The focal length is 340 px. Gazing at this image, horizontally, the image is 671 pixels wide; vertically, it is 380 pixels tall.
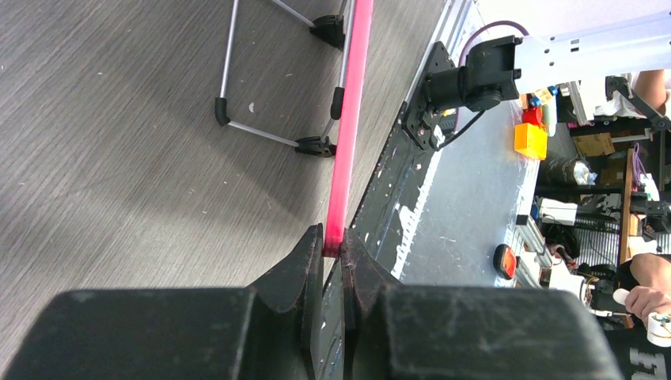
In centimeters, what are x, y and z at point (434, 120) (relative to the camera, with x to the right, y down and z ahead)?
(16.8, -12.1, 57.6)

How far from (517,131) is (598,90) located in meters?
0.79

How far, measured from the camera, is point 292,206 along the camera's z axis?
1.262 feet

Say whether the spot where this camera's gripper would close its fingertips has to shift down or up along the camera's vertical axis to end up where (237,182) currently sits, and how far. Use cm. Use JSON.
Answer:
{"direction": "up", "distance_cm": 2.8}

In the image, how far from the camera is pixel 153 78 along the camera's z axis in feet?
0.94

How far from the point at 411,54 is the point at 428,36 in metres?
0.07

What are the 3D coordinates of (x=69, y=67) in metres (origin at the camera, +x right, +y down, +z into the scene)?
(-0.195, -0.091, 0.248)

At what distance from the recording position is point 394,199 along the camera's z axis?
51.2 cm

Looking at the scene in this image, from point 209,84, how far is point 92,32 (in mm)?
94

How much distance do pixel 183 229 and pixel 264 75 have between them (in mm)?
178

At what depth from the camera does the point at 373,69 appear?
19.12 inches

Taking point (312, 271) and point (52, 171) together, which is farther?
point (52, 171)

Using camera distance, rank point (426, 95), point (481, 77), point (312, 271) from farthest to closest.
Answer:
point (426, 95)
point (481, 77)
point (312, 271)

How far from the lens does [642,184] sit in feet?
8.03

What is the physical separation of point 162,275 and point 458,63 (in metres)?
0.62

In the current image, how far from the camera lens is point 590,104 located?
4.308ft

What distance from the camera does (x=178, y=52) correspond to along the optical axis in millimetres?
301

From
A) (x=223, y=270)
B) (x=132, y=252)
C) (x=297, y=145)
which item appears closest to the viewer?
(x=132, y=252)

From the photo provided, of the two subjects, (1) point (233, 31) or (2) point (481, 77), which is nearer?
(1) point (233, 31)

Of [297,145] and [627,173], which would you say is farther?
[627,173]

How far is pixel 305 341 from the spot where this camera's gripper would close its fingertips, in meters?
0.09

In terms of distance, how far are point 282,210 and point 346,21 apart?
0.26m

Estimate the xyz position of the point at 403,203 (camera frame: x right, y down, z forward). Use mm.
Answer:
(106, 16, 527)

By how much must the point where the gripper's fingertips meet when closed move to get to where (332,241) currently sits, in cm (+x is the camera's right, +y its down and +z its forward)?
(0.2, -0.1, -3.0)

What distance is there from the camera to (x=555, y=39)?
0.43 m

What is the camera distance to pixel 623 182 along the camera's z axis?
2449 millimetres

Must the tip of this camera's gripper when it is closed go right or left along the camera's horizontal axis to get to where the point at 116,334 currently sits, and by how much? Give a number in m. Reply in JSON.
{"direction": "left", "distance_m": 0.018}
